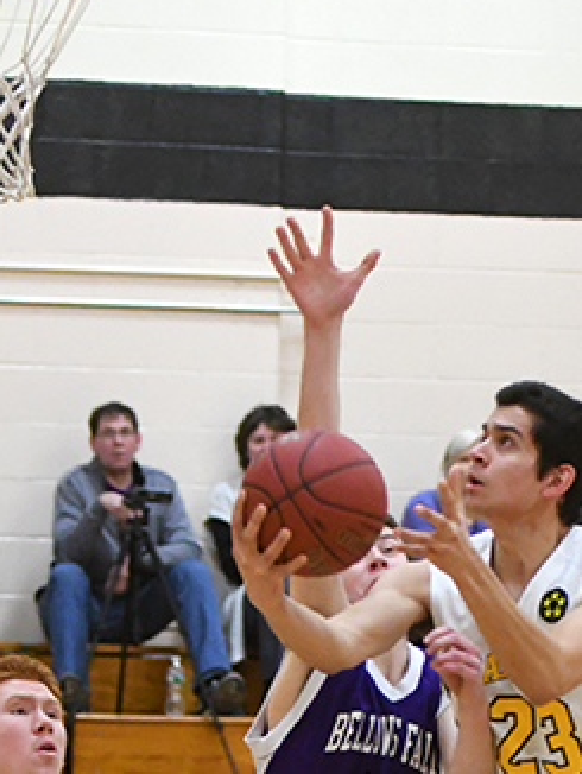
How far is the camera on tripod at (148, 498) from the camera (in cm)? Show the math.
Edges: (122, 493), (172, 501)
Actual size ~ 21.7 cm
Size in the image = sqrt((172 - 122)**2 + (501 - 493)**2) = 51 px
Focal length ~ 3270 px
Depth = focal length * actual size / size in the image = 3270 * 21.7 / 51 = 1391.4 cm
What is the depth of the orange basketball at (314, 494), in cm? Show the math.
Edges: (314, 429), (314, 577)
Actual size ~ 29.6 cm
Size in the image = 577 - 429 = 148 px
Depth = focal length * actual size / size in the image = 3270 * 29.6 / 148 = 654.0 cm
